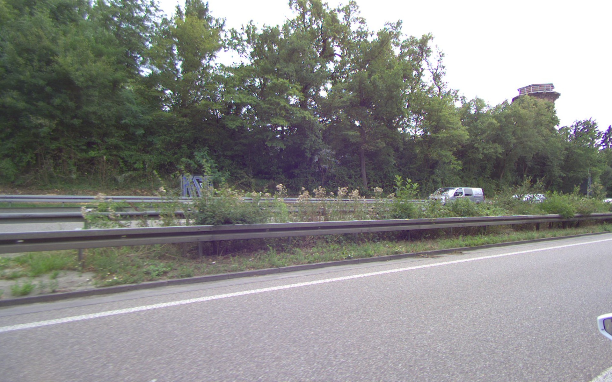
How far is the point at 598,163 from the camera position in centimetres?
6567

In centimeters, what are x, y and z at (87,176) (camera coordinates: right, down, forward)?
(-1377, -101, 1959)

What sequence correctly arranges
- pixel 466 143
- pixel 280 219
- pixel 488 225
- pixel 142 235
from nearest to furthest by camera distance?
pixel 142 235
pixel 280 219
pixel 488 225
pixel 466 143

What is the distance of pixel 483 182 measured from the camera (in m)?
42.7

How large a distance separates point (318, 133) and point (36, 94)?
17484 millimetres

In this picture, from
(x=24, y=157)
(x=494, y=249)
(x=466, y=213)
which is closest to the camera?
(x=494, y=249)

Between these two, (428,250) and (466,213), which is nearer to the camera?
(428,250)

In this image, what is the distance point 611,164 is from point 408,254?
94.4 metres

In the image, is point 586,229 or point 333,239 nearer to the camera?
point 333,239

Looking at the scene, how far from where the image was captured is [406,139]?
3618 centimetres

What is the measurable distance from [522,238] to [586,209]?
9118 mm

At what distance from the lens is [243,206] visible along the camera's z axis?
22.0 feet

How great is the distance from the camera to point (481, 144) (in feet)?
128

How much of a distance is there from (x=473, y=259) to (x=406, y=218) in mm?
2226

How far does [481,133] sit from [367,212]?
3616 centimetres

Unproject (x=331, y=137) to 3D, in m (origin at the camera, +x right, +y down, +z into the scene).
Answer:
(2.09, -4.72, 27.58)

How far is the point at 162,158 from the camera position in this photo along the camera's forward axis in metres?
22.2

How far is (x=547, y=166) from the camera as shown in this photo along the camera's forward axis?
50.0m

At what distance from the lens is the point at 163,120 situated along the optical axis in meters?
22.1

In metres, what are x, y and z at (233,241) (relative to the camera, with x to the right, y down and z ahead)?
(-1.70, 1.06, 7.11)

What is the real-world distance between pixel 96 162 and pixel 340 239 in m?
18.6

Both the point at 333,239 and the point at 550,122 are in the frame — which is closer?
the point at 333,239

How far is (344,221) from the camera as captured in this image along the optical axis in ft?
25.6
